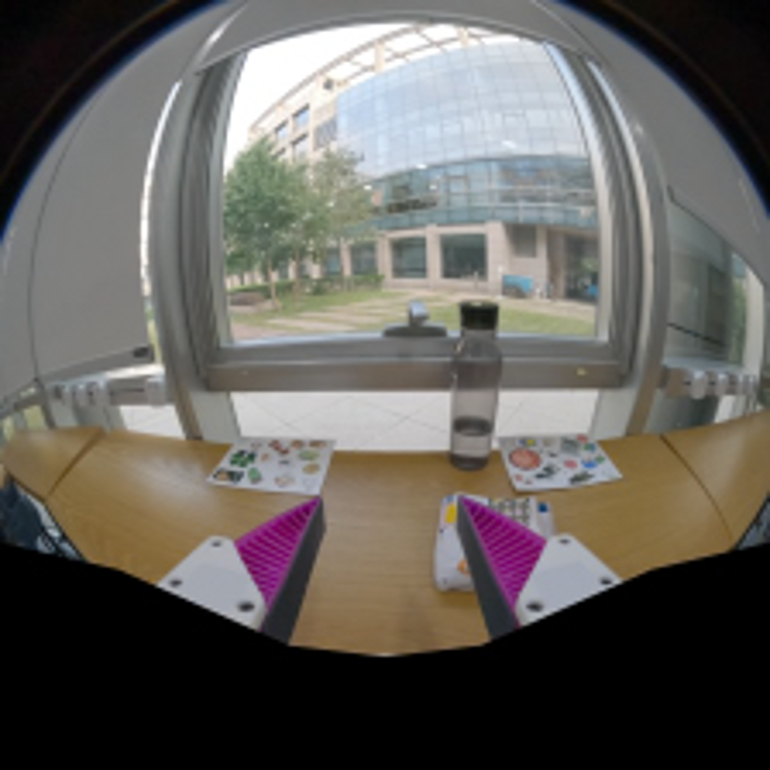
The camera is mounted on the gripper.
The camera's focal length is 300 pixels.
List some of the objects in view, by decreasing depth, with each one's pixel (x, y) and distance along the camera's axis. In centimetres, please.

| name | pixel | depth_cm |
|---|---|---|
| sticker sheet | [273, 462] | 48.6 |
| sticker sheet | [531, 462] | 44.6 |
| clear water bottle | [476, 359] | 38.4 |

